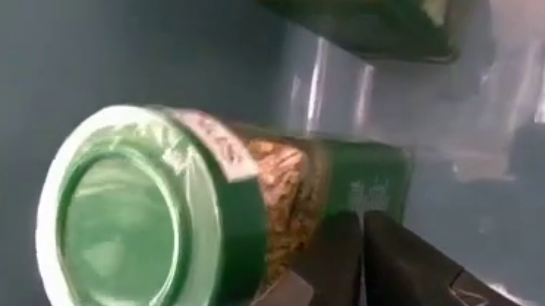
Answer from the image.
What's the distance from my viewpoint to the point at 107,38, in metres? 0.127 metres.
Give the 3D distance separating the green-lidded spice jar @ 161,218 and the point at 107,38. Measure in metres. 0.065 metres.
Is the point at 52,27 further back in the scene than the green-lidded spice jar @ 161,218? Yep.
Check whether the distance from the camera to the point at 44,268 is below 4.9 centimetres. Nope.
